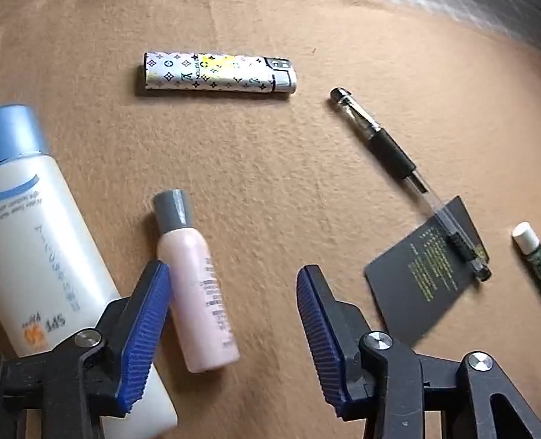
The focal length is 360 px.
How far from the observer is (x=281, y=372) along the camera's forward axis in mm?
144

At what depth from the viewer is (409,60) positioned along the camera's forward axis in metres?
0.24

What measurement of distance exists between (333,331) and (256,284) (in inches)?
2.77

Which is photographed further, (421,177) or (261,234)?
(421,177)

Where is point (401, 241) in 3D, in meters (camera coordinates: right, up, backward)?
(0.071, -0.013, -0.183)

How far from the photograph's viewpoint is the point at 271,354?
145mm

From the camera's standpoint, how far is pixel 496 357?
0.18 m

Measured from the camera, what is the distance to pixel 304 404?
0.14 meters

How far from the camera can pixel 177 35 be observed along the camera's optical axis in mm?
181

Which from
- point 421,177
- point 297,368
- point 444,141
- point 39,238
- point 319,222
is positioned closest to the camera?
point 39,238

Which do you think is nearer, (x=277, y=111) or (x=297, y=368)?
(x=297, y=368)

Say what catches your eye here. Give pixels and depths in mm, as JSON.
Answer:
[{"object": "tan cloth", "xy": [289, 19], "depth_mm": 213}, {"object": "black card", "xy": [415, 285], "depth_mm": 178}]

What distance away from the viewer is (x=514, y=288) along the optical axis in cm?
20.5

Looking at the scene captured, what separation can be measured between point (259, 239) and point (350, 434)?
0.343 ft

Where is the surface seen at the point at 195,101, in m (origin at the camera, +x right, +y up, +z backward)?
(-0.038, 0.060, -0.171)

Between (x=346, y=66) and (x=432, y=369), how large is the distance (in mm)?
195

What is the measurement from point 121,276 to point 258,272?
58mm

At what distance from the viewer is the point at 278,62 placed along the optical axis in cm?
18.4
